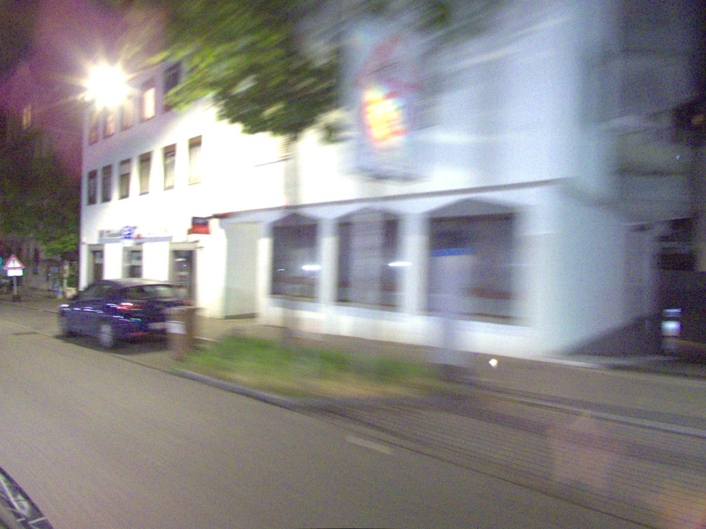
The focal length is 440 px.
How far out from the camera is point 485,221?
27.4ft

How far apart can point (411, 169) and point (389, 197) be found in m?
2.77

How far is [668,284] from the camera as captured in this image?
65.2 feet

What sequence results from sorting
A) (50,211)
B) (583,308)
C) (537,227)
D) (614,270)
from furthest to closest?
(50,211) > (614,270) > (583,308) > (537,227)

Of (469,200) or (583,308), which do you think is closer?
(469,200)

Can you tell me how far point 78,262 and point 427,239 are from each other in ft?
75.6

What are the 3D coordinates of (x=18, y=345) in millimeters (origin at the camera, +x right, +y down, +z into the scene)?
(-7566, 1779, 9929)

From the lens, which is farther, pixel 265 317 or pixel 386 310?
pixel 265 317

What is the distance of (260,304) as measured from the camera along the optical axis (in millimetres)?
14606

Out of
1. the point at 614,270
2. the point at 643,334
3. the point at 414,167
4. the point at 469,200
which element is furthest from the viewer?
the point at 643,334

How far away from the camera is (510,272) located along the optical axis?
26.2ft

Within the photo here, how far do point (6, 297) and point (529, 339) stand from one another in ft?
111

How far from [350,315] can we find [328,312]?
654 mm

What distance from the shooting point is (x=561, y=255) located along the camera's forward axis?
25.0 ft

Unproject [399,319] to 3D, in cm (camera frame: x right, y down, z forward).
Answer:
(98, 113, 920)

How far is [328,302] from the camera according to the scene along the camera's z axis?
34.4 ft

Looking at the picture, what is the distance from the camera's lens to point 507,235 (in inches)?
317

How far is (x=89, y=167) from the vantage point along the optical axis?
2115 centimetres

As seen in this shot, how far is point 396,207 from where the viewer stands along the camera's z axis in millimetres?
9277

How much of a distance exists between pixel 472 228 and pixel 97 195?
18.6 meters

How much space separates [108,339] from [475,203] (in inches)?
309

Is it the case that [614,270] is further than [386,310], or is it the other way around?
[614,270]

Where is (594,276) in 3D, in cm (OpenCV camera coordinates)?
(513, 24, 939)
